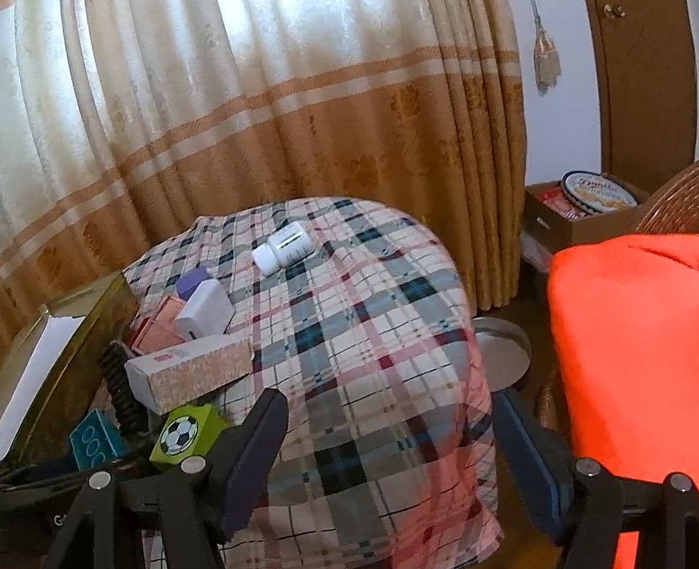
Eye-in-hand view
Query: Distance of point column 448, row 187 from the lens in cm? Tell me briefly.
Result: About 77.7 centimeters.
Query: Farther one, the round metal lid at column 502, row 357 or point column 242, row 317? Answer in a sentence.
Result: My answer is the round metal lid at column 502, row 357.
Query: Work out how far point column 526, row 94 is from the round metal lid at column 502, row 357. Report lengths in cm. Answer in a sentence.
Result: It comes to 75.7 centimeters.
